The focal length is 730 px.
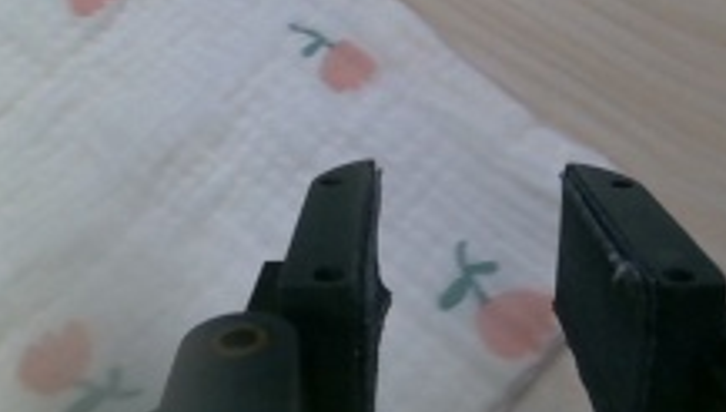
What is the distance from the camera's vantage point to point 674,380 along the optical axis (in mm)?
72

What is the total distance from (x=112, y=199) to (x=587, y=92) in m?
0.117

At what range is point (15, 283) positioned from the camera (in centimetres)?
17.3

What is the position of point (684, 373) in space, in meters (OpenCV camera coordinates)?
(0.032, 0.017, 0.072)

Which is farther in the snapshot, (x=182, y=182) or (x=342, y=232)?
(x=182, y=182)

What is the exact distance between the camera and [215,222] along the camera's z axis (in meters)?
0.171

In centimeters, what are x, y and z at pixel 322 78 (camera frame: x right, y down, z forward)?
(-1.0, -3.2, 18.4)

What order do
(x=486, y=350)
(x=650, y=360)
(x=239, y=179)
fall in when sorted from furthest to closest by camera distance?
(x=239, y=179) > (x=486, y=350) > (x=650, y=360)

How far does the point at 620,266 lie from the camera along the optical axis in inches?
3.02

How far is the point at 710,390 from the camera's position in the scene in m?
0.071

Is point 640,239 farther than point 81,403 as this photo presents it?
No

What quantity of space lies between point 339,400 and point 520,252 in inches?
3.39

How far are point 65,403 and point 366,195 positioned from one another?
0.098 metres

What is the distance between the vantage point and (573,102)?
169 millimetres

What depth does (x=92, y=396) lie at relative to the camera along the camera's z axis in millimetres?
157

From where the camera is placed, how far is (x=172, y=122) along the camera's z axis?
0.186 meters

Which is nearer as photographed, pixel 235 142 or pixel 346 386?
pixel 346 386

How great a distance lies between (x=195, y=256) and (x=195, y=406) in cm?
10.7

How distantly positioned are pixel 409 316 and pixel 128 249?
0.222 ft

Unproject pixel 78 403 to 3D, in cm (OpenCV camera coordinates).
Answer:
(-5.9, 4.1, 15.6)

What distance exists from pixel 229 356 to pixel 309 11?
0.468ft

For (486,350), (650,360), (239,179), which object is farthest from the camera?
(239,179)

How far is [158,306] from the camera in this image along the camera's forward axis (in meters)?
0.164
